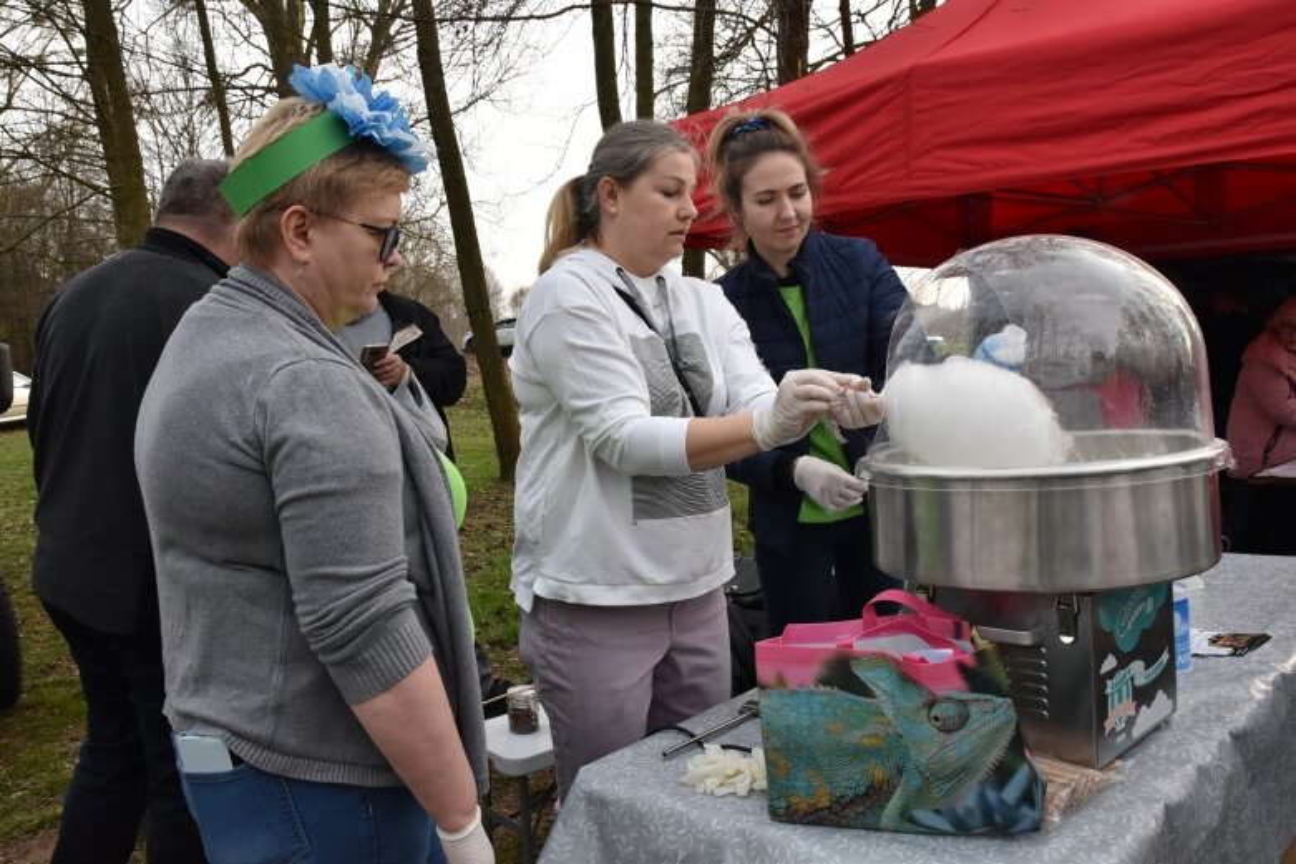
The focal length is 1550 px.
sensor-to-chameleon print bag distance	2.05 metres
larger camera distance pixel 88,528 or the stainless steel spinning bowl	pixel 88,528
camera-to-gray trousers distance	2.73 metres
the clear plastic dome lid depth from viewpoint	2.41 metres
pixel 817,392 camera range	2.43 metres
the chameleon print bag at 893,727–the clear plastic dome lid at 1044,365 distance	0.68 metres
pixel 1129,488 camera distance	2.12 metres
